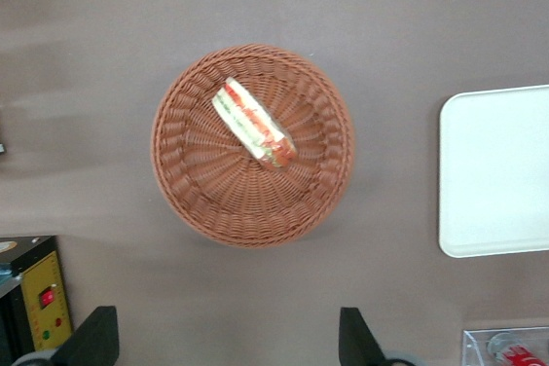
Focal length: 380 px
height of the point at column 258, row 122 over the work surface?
Around 10.7 centimeters.
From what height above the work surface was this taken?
Around 60.0 centimeters.
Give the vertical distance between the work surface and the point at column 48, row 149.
Around 0.0 centimeters.
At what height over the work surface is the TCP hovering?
Around 45.2 centimeters.
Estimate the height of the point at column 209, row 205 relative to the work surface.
Around 1.8 centimeters.
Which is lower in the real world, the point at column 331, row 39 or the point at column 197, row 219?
The point at column 331, row 39.
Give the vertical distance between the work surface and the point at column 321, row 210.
Around 5.2 centimeters.
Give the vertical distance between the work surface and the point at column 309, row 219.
Around 4.9 centimeters.
